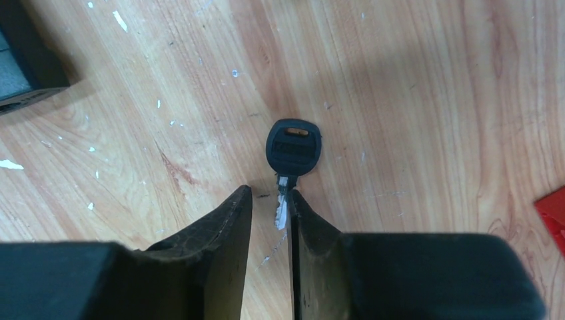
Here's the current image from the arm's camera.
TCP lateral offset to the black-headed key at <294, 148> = 1.3 cm right.
